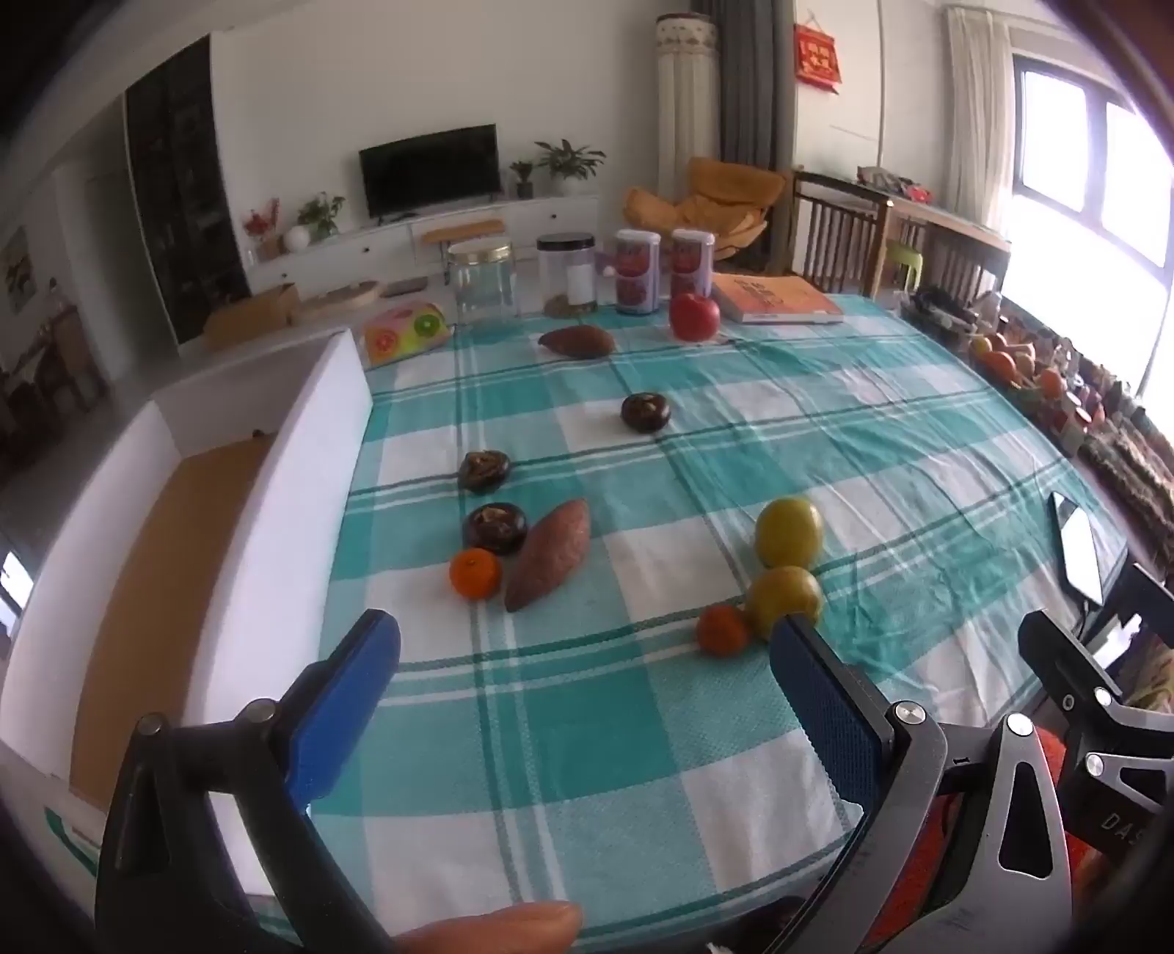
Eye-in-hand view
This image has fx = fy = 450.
If I tell a helper to swap the small orange seen at column 475, row 571 with the red apple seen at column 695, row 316, in which direction would they carry the red apple across the image, right or left?
A. right
B. left
Answer: B.
A person faces the camera. To push the small orange seen at column 475, row 571 toward the book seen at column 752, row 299, which way should they slide it, their left or right?
A. left
B. right
Answer: A.
If someone who confuses left with right were asked to point at the object on the right here, which would they point at, the sweet potato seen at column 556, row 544 or the book?
A. the sweet potato
B. the book
Answer: A.
If the red apple gets picked up only if it is not farther from the camera than the sweet potato, does the red apple get picked up?
A. no
B. yes
Answer: A.
Sorting objects by depth in ascending order, with depth measured from the camera, which comes first, the book or the sweet potato?
A. the sweet potato
B. the book
Answer: A.
